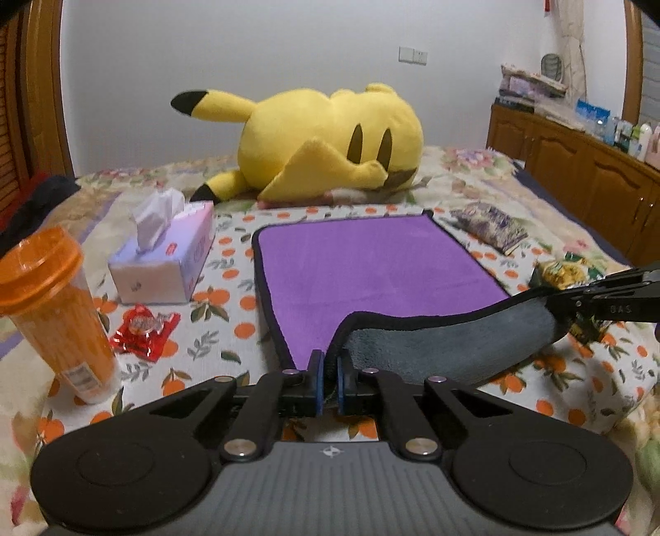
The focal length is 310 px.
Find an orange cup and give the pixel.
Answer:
(54, 313)

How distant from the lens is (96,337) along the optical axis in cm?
18.4

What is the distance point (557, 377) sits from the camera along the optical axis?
235mm

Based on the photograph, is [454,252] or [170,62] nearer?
[454,252]

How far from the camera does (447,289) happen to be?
34.2 cm

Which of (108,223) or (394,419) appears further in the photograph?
(108,223)

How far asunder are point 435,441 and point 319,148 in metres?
0.473

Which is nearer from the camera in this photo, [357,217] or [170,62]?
[357,217]

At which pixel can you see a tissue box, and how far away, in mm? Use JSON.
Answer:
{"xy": [165, 256], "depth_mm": 276}

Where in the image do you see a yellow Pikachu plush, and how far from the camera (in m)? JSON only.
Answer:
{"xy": [326, 144], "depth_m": 0.461}

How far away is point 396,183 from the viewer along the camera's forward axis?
596 mm

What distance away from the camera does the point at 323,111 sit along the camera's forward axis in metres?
0.527

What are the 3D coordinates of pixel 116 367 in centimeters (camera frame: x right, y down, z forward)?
(-18.9, 7.2, 21.2)

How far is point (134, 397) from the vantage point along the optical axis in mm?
205

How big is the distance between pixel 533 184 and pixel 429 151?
15.06 inches

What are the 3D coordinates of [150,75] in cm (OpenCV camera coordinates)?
(-93.3, -107.0, 108.1)

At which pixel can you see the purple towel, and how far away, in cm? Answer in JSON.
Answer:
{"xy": [371, 264], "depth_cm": 37.4}

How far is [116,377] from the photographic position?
20.9 cm

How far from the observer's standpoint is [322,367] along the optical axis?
0.126 metres

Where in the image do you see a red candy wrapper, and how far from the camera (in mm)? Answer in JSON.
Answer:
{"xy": [144, 330], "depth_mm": 250}

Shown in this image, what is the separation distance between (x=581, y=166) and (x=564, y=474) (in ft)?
5.227

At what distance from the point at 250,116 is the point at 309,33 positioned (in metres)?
1.147
